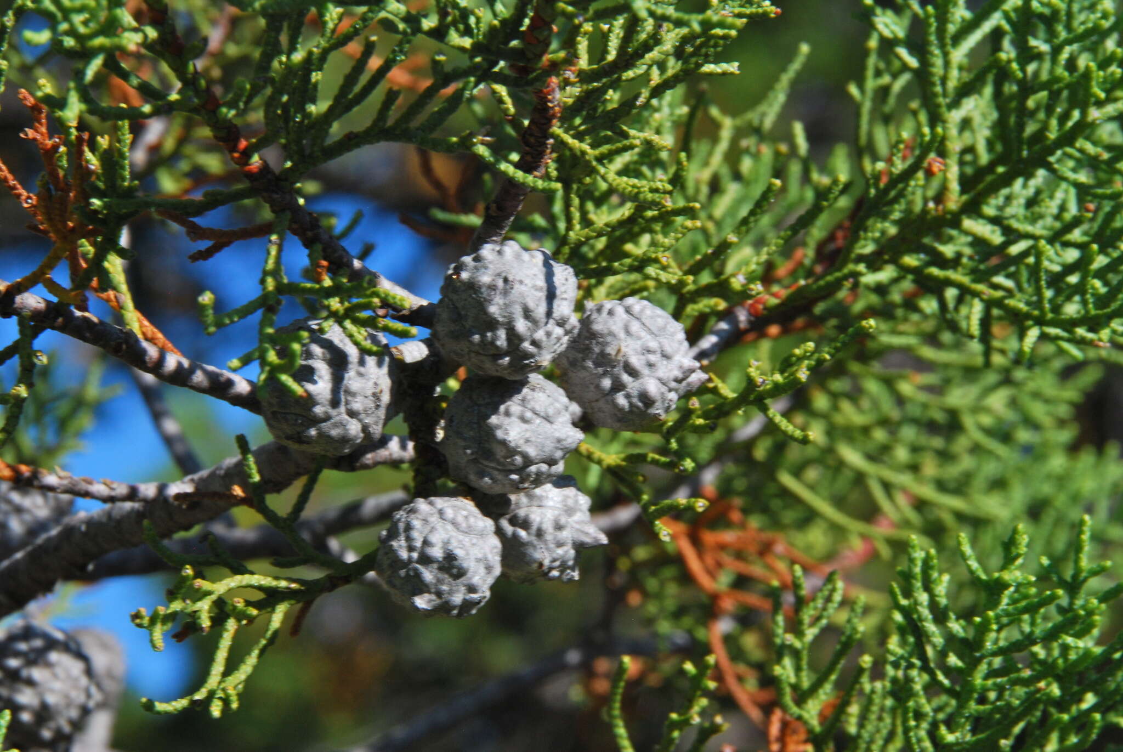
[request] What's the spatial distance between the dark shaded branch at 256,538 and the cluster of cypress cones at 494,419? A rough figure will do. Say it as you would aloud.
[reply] Nine centimetres
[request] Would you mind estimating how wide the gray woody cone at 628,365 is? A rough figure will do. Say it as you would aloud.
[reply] Two centimetres
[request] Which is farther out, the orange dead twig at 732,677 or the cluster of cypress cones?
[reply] The orange dead twig
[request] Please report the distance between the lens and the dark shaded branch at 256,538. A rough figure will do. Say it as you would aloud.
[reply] Twenty-five centimetres
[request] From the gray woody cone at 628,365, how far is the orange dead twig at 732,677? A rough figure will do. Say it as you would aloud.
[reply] Eleven centimetres
